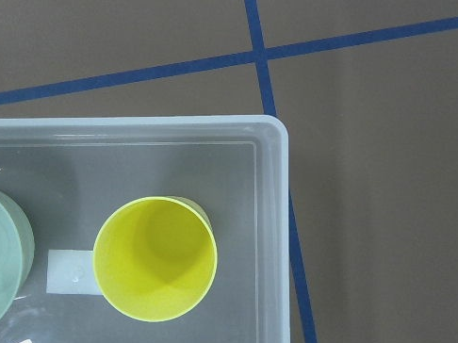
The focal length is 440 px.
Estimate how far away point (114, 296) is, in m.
0.277
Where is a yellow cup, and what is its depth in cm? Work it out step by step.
Position in the image: (154, 252)
Endpoints: (155, 196), (155, 320)
Apparent size = 320 − 196 = 124 px
True size ≈ 8.9 cm
Depth = focal length × true size ÷ apparent size = 440 × 8.9 ÷ 124 = 31.6 cm
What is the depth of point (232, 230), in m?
0.356
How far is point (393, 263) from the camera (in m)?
0.360
